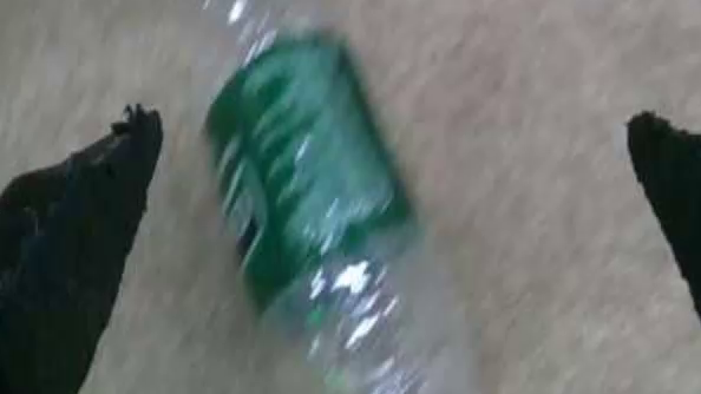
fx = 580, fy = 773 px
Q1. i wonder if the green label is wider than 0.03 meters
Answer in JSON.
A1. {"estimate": true}

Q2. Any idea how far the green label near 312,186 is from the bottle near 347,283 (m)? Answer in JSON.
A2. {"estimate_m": 0.022}

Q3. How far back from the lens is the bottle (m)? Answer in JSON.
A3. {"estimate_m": 0.160}

